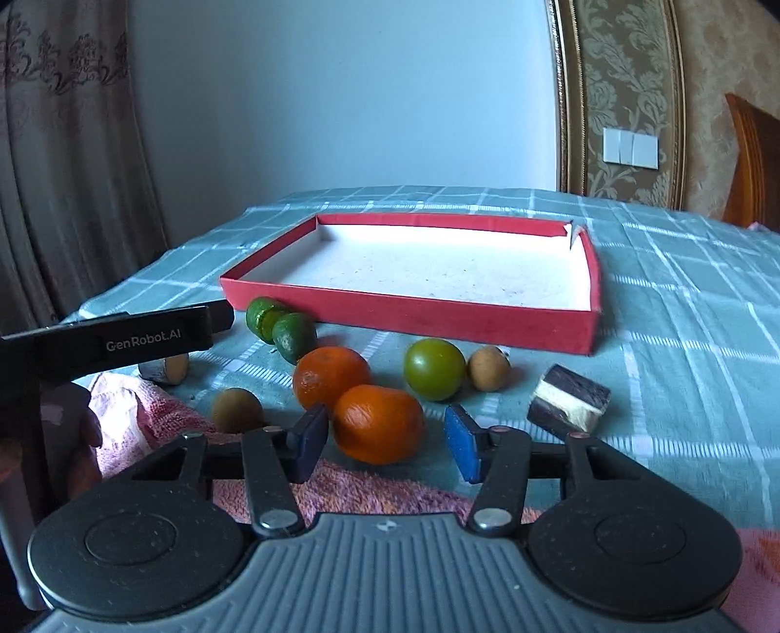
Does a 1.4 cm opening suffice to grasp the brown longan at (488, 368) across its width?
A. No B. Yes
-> A
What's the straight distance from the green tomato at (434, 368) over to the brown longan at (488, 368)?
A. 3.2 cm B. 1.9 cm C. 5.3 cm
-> A
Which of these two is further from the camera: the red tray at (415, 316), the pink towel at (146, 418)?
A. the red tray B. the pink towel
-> A
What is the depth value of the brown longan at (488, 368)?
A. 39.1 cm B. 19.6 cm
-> B
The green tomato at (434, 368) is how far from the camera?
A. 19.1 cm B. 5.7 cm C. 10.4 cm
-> A
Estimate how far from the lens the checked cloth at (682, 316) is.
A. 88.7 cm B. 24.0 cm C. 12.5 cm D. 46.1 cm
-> B
